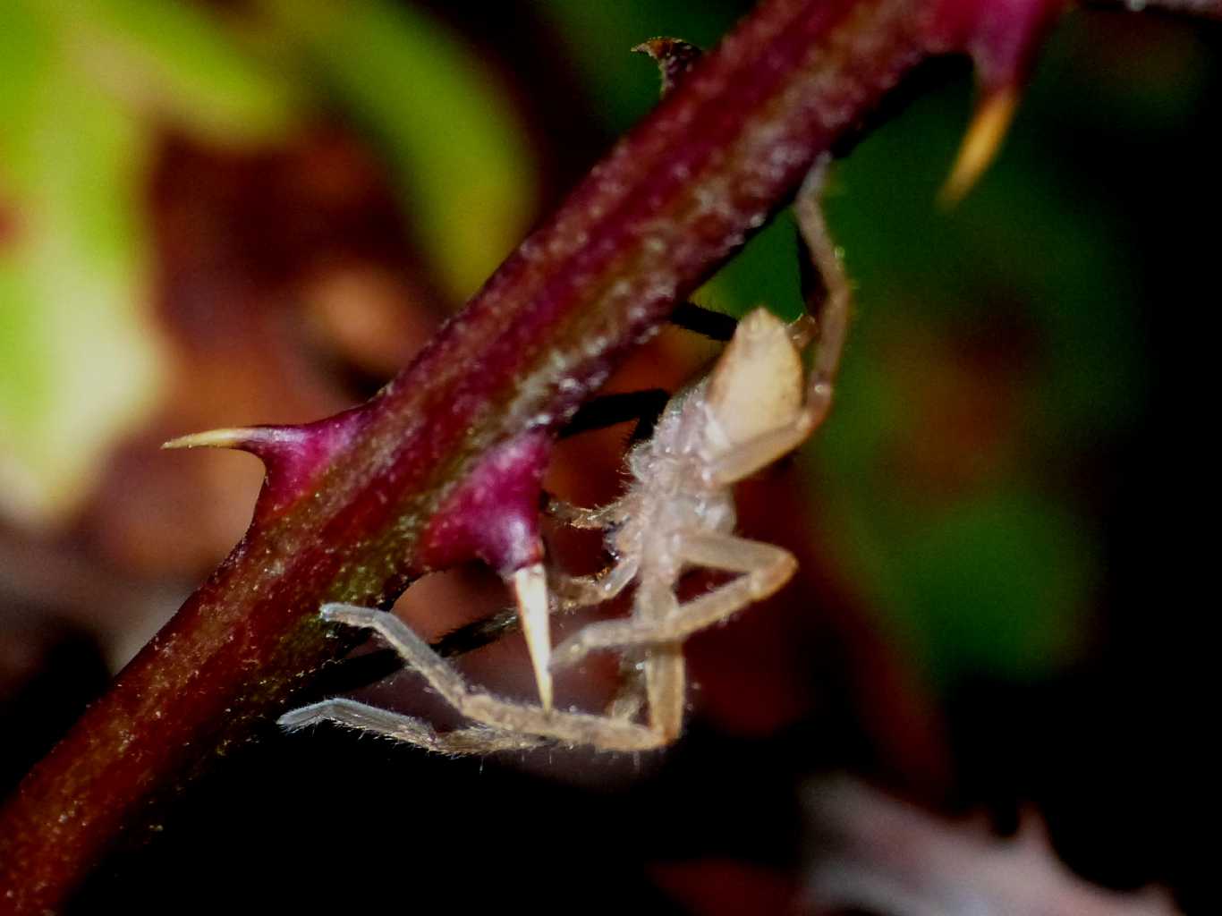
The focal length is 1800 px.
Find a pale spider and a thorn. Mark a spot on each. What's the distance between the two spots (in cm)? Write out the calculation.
Pale spider: pixel (647, 542), depth: about 6.2 cm
Thorn: pixel (535, 624), depth: about 4.5 cm
Difference in the image plane: about 0.3 cm
Depth difference = 6.2 - 4.5 = 1.7 cm
Straight-line distance = sqrt(difference in the image plane^2 + depth difference^2) = sqrt(0.3^2 + 1.7^2) = 1.7 cm
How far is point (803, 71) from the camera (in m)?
0.040
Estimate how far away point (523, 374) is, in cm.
4.2
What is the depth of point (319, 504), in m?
0.044
